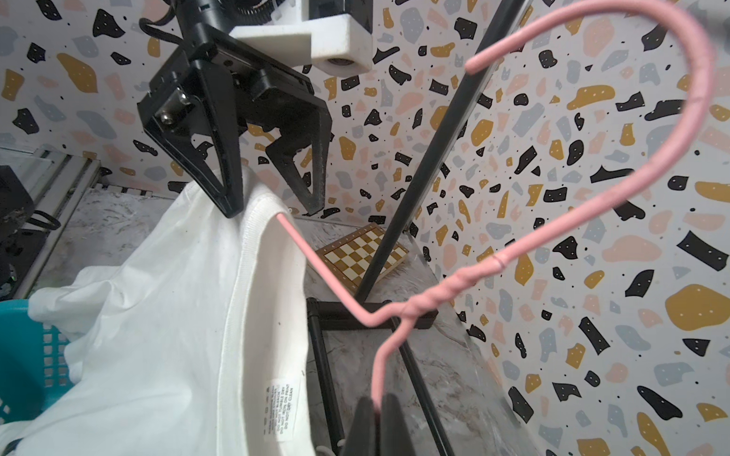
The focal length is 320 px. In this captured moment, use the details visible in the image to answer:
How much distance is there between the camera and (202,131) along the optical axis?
0.22 meters

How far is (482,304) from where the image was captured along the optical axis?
70.0 cm

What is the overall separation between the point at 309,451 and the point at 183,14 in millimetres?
276

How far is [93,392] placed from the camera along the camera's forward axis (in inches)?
9.24

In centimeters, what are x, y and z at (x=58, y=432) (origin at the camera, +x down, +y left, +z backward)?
(12.4, 19.9, -21.3)

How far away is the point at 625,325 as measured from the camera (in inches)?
18.34

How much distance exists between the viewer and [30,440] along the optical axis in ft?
0.69

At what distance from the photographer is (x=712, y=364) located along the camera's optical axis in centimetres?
38.1

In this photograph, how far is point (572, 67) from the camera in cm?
58.1

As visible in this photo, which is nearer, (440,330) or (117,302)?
(117,302)

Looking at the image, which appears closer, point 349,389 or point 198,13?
point 198,13

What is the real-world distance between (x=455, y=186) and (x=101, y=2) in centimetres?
74.8

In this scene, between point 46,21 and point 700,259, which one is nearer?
point 700,259

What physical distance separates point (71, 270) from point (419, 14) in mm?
733

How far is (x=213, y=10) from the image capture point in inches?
8.98

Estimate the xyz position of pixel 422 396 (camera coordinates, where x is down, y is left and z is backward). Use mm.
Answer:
(246, -91, -489)

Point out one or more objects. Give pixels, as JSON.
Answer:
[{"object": "chessboard", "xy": [363, 257]}]

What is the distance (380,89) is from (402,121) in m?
0.10
